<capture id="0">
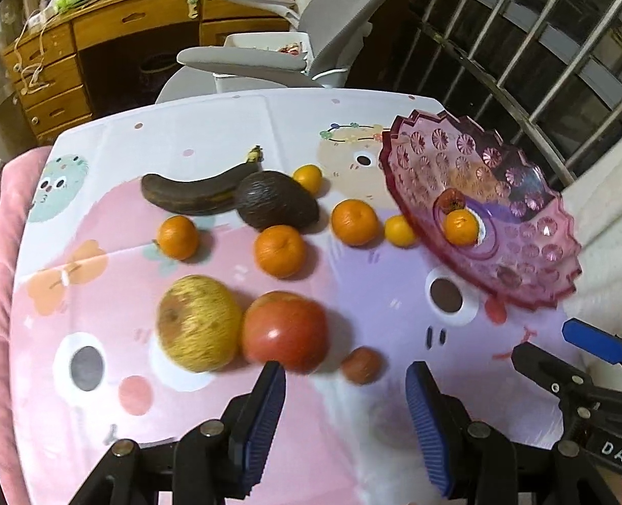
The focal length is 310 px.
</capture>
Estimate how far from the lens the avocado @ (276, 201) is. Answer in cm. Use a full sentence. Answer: The estimated depth of the avocado @ (276, 201) from the camera is 27.5 cm.
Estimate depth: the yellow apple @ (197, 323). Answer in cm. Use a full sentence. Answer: Seen from the camera, the yellow apple @ (197, 323) lies at a depth of 19.9 cm.
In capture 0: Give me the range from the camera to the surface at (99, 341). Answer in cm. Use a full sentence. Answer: In camera coordinates, the surface at (99, 341) has a depth of 23.1 cm.
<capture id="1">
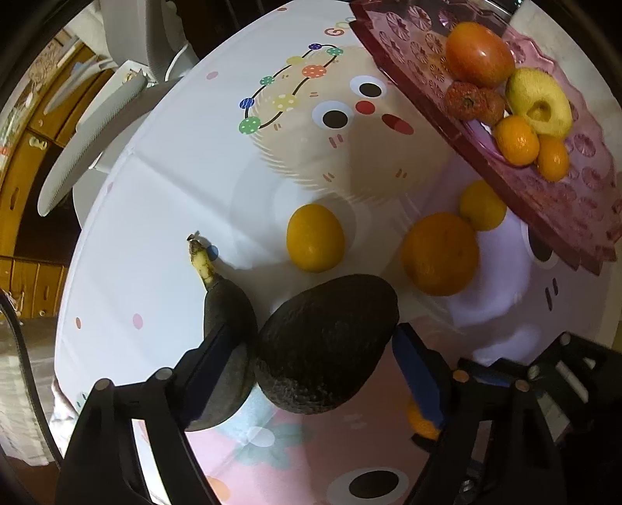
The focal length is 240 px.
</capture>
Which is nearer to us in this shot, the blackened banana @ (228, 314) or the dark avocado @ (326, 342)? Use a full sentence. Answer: Between the dark avocado @ (326, 342) and the blackened banana @ (228, 314), the nearer to the camera turns out to be the dark avocado.
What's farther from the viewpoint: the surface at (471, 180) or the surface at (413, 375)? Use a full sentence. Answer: For the surface at (471, 180) versus the surface at (413, 375), the deeper object is the surface at (471, 180).
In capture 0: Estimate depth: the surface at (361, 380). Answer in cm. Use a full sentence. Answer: The surface at (361, 380) lies at roughly 23.2 cm from the camera.
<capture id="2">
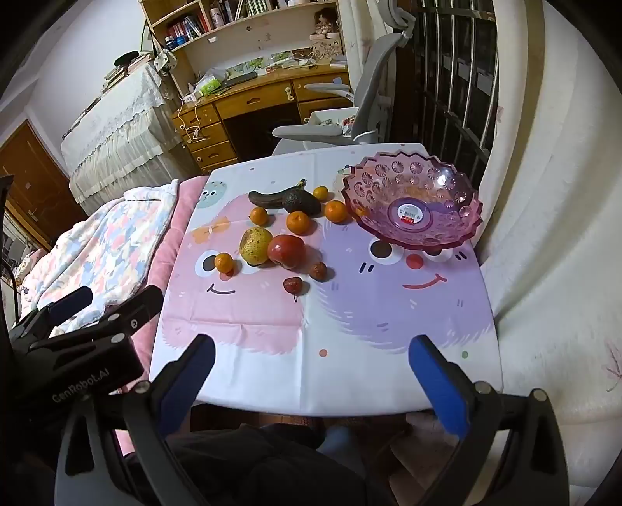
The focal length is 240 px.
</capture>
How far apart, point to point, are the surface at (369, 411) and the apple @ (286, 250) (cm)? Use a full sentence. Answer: From the surface at (369, 411) to the apple @ (286, 250) it is 29.1 cm.
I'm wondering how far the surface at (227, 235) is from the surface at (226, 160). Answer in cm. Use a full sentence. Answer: From the surface at (226, 160) to the surface at (227, 235) it is 127.3 cm.
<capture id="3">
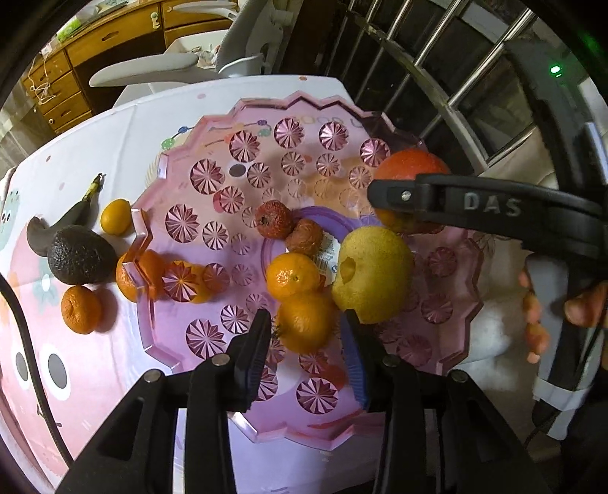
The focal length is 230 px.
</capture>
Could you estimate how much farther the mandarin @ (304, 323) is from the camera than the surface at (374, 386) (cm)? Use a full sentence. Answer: Depth-wise, the mandarin @ (304, 323) exceeds the surface at (374, 386) by 8.4 cm.
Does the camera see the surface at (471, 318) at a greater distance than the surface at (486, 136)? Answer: No
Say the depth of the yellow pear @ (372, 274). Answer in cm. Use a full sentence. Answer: The range from the camera to the yellow pear @ (372, 274) is 14.8 cm.
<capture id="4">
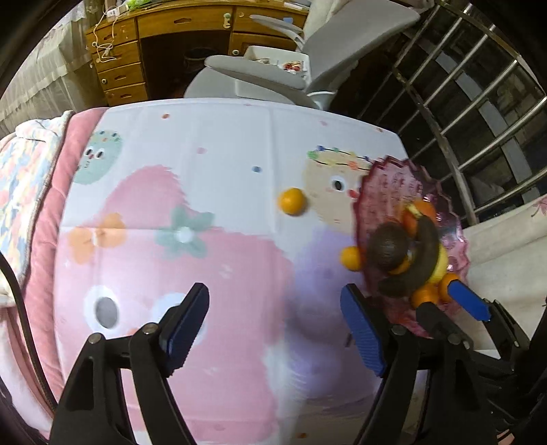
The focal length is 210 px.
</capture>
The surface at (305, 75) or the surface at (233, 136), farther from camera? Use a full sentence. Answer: Comparing the surface at (233, 136) and the surface at (305, 75), the more distant object is the surface at (305, 75).
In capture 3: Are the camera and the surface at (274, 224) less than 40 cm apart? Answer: Yes
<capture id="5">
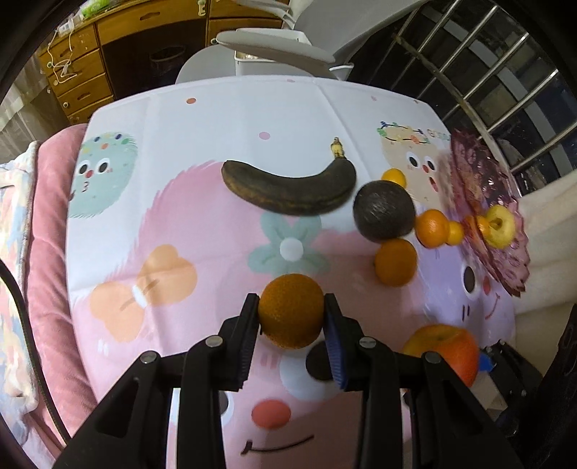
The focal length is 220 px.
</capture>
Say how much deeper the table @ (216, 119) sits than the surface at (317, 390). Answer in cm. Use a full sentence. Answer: With the surface at (317, 390) set to zero depth, the table @ (216, 119) sits at 5.4 cm.
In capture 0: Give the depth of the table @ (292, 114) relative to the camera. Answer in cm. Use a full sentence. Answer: The table @ (292, 114) lies at roughly 41.4 cm from the camera.
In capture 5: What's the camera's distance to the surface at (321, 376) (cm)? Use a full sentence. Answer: In camera coordinates, the surface at (321, 376) has a depth of 16.9 cm.
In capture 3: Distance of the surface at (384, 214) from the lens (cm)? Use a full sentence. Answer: The distance from the camera to the surface at (384, 214) comes out to 14.6 cm.
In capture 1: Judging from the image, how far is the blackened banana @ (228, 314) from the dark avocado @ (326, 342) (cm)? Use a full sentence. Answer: A straight line from the blackened banana @ (228, 314) to the dark avocado @ (326, 342) would be 6.1 cm long.
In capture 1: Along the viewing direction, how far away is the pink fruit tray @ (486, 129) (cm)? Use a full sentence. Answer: Looking through the camera, the pink fruit tray @ (486, 129) is about 13.5 cm away.
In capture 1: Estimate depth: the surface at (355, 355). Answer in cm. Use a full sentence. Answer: Measured from the camera, the surface at (355, 355) is 9.2 cm away.
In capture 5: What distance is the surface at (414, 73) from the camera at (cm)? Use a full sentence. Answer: From the lens, the surface at (414, 73) is about 47.3 cm away.
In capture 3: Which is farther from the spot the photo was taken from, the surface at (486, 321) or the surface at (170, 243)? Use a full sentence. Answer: In terms of distance to the camera, between the surface at (486, 321) and the surface at (170, 243) the larger belongs to the surface at (486, 321).
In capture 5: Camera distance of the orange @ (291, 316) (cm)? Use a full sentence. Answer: The orange @ (291, 316) has a depth from the camera of 9.7 cm.
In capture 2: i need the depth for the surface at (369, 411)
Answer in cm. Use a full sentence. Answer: The depth of the surface at (369, 411) is 29.9 cm.
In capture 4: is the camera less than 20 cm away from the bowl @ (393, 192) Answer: No
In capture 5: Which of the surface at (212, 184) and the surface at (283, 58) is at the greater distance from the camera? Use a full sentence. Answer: Of the surface at (212, 184) and the surface at (283, 58), the one farther from the camera is the surface at (283, 58).
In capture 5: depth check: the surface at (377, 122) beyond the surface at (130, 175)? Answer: Yes
